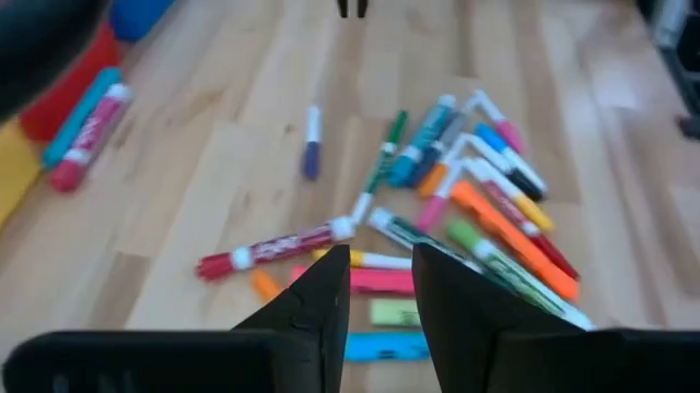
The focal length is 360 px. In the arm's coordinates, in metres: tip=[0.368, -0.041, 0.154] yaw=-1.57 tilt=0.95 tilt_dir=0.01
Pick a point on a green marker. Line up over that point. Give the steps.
Green marker: at (389, 146)
Spot straight below the gripper: (369, 355)
Error right in the picture ≈ 0.023 m
Error up in the picture ≈ 0.181 m
Picture right, in the arm's axes = (cos(yaw), sin(yaw)) = (cos(-1.57), sin(-1.57)) = (0.001, -1.000)
Picture up, in the arm's axes = (-sin(yaw), cos(yaw)) = (1.000, 0.001)
Move = error right · picture right + error up · picture up = 0.023 · (0.001, -1.000) + 0.181 · (1.000, 0.001) = (0.181, -0.023) m
Target = tip + move = (0.368, -0.041) + (0.181, -0.023) = (0.549, -0.064) m
Distance to move = √(0.181² + (-0.023)²) = 0.182 m
Lined up to begin with (within 0.02 m)? 0.182 ≥ 0.02, so no
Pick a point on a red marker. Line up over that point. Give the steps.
Red marker: at (69, 174)
Spot straight below the gripper: (369, 355)
Error right in the picture ≈ -0.252 m
Error up in the picture ≈ 0.137 m
Picture right, in the arm's axes = (cos(yaw), sin(yaw)) = (cos(-1.57), sin(-1.57)) = (0.001, -1.000)
Picture up, in the arm's axes = (-sin(yaw), cos(yaw)) = (1.000, 0.001)
Move = error right · picture right + error up · picture up = -0.252 · (0.001, -1.000) + 0.137 · (1.000, 0.001) = (0.137, 0.252) m
Target = tip + move = (0.368, -0.041) + (0.137, 0.252) = (0.505, 0.211) m
Distance to move = √(0.137² + 0.252²) = 0.287 m
Lined up to begin with (within 0.02 m)? 0.287 ≥ 0.02, so no
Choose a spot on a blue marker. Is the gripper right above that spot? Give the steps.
Blue marker: at (409, 158)
Spot straight below the gripper: (369, 355)
Error right in the picture ≈ 0.039 m
Error up in the picture ≈ 0.163 m
Picture right, in the arm's axes = (cos(yaw), sin(yaw)) = (cos(-1.57), sin(-1.57)) = (0.001, -1.000)
Picture up, in the arm's axes = (-sin(yaw), cos(yaw)) = (1.000, 0.001)
Move = error right · picture right + error up · picture up = 0.039 · (0.001, -1.000) + 0.163 · (1.000, 0.001) = (0.163, -0.039) m
Target = tip + move = (0.368, -0.041) + (0.163, -0.039) = (0.531, -0.080) m
Distance to move = √(0.163² + (-0.039)²) = 0.168 m
Lined up (within 0.02 m)? 0.168 ≥ 0.02, so no
